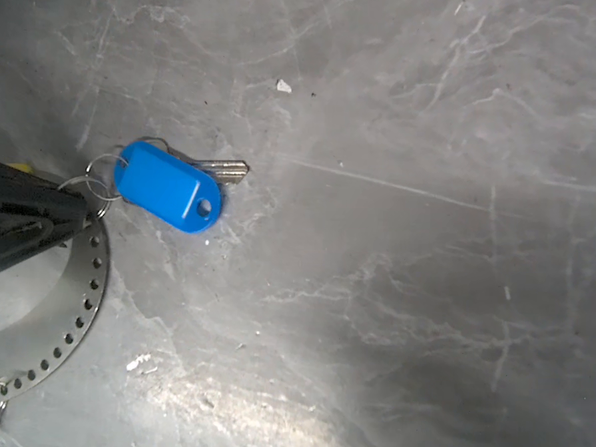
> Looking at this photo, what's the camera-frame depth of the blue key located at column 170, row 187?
Approximately 166 millimeters.
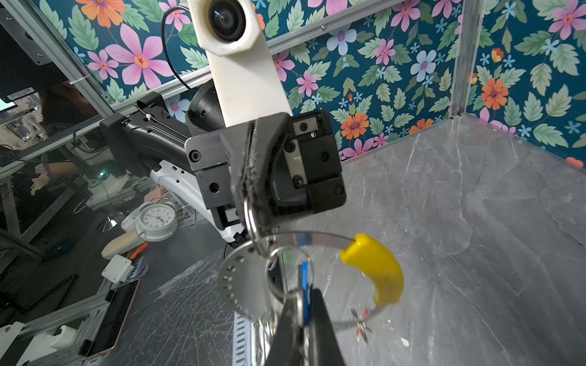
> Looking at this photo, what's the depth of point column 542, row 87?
Approximately 498 millimeters.
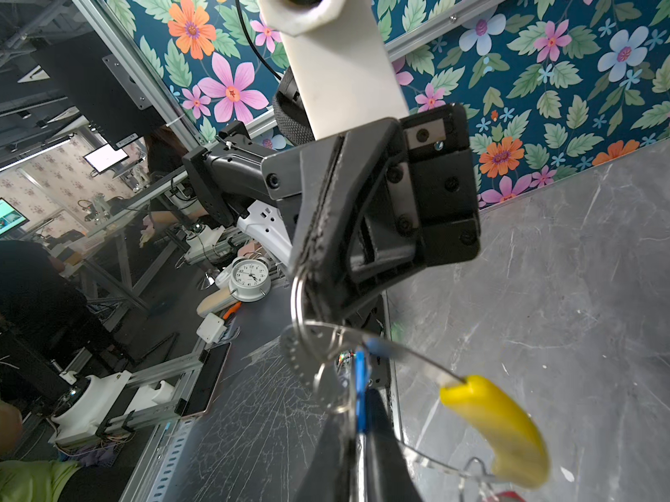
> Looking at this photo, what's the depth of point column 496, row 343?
Approximately 440 millimeters.
